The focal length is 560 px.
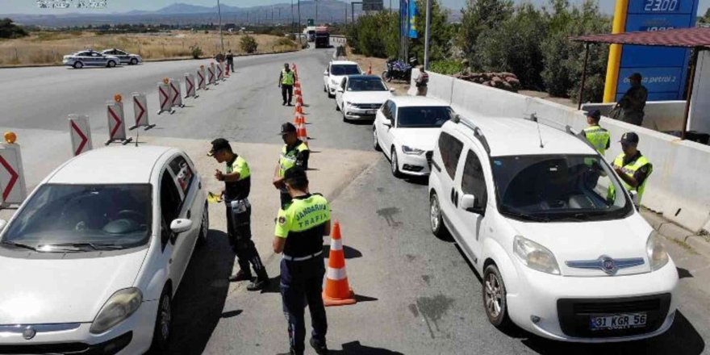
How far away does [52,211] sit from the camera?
5602 mm

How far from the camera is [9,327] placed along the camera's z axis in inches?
168

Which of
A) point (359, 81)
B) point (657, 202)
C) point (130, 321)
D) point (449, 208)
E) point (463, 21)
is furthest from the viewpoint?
point (463, 21)

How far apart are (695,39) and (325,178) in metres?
7.03

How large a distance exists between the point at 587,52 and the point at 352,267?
7622mm

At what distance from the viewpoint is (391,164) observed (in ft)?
39.7

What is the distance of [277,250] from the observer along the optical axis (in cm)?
466

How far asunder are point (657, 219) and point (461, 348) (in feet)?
16.1

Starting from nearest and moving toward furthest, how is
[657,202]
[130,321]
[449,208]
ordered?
[130,321]
[449,208]
[657,202]

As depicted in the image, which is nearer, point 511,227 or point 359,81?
point 511,227

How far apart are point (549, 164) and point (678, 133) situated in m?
7.21

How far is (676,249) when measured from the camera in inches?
300

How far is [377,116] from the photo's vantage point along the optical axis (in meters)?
14.1

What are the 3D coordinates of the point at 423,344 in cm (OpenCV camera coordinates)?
(67, 162, 541)

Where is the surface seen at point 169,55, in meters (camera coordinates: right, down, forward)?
(-20.22, -13.29, 60.88)

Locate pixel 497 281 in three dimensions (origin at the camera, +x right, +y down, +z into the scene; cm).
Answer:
(141, 103, 555)

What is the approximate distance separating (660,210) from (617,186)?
3313 mm

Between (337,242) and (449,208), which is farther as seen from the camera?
(449,208)

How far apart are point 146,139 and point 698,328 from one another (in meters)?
13.6

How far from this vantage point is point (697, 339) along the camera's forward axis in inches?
216

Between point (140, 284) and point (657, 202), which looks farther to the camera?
point (657, 202)

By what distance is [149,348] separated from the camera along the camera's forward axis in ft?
16.1

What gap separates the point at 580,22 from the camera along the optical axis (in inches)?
957
